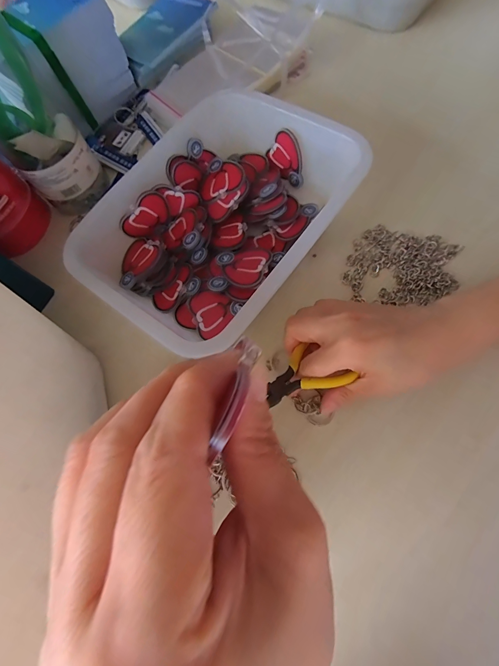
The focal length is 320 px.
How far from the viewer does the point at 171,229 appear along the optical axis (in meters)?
0.334

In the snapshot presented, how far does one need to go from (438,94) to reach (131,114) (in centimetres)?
50.4

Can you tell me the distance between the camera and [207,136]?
0.352m

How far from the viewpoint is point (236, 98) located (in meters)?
0.317

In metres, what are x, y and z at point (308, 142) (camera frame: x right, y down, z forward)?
(0.058, -0.186, 0.313)

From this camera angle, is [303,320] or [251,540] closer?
[251,540]

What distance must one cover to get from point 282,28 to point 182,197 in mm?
262

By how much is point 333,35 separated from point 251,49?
0.443ft

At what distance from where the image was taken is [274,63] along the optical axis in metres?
0.364

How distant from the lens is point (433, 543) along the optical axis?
236 mm

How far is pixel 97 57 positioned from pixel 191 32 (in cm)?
13.4

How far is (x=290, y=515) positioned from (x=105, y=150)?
45.2 cm

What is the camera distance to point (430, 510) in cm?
24.4

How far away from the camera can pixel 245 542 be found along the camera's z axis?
0.275ft

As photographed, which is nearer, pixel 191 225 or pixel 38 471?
pixel 38 471

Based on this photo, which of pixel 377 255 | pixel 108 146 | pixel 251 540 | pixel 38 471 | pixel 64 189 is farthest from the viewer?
pixel 108 146

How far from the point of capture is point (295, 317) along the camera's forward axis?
25.7 cm

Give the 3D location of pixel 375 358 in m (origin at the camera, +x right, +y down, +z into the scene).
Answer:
(0.085, 0.017, 0.214)

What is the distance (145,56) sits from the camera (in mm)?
420

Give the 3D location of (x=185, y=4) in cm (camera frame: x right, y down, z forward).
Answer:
(-8.8, -44.9, 43.9)

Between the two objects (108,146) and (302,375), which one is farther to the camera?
(108,146)

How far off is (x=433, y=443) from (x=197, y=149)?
0.351m

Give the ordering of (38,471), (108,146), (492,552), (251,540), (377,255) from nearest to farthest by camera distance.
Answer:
(251,540), (38,471), (492,552), (377,255), (108,146)
